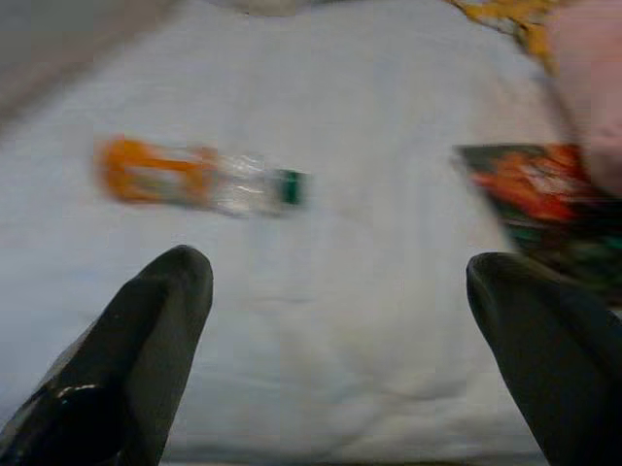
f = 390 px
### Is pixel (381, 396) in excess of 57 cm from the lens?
nope

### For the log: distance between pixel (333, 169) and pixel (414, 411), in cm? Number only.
26.3

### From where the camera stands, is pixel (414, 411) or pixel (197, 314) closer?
pixel (197, 314)

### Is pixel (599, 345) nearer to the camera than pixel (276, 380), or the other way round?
pixel (599, 345)

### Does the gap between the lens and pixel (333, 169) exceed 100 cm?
nope

